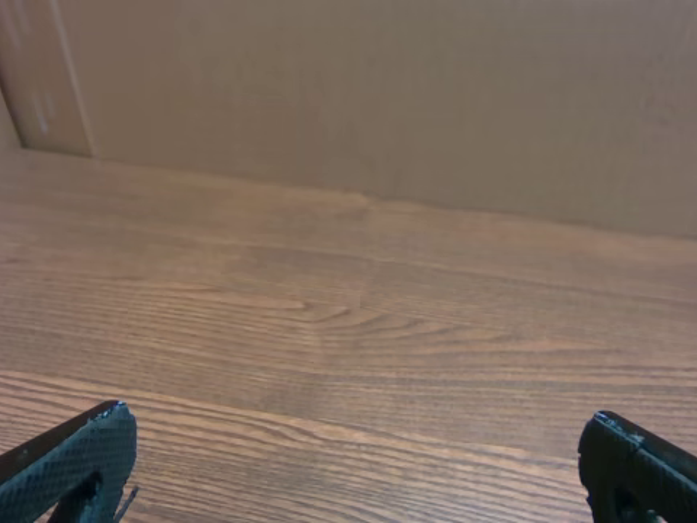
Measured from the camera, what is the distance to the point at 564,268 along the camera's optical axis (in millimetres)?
491

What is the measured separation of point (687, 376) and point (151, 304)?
431 millimetres

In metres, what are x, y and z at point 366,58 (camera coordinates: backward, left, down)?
(-0.517, -0.020, -0.222)

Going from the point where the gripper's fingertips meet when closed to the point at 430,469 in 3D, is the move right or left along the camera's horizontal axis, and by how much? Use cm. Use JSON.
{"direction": "right", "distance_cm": 4.7}

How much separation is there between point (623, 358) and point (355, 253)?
256 millimetres

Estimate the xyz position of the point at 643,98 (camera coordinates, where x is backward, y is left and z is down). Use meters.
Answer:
(-0.501, -0.322, -0.178)

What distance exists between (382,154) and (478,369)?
1.024 ft

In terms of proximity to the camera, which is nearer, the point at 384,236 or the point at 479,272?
the point at 479,272

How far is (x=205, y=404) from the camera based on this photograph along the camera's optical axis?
0.998 ft

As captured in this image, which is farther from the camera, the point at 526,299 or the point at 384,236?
the point at 384,236

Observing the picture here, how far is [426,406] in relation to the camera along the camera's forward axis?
1.040 feet

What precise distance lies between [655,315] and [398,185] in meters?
0.31

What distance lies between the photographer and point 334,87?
1.766 ft

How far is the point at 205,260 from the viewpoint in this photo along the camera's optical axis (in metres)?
0.45

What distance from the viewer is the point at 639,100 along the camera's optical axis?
50.3 centimetres

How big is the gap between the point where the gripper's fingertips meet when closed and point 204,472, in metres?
0.20

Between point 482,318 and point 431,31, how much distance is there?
1.007 feet

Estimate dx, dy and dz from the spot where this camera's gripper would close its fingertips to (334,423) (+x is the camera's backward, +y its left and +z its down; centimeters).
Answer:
(-20.4, 1.0, 6.9)

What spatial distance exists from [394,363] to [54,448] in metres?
0.29

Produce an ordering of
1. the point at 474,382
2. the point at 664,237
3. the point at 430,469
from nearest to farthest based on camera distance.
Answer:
the point at 430,469
the point at 474,382
the point at 664,237

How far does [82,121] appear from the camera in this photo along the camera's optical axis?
0.61 metres

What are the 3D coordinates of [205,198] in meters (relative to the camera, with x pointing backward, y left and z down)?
(-0.564, 0.169, -0.075)

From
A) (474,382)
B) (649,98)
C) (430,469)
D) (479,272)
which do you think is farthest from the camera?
(649,98)

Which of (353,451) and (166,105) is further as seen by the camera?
(166,105)

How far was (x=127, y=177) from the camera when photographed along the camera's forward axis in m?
0.59

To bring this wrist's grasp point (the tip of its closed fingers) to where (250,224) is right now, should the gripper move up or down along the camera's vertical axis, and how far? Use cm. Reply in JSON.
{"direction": "up", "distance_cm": 7.4}

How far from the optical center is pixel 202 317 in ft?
1.24
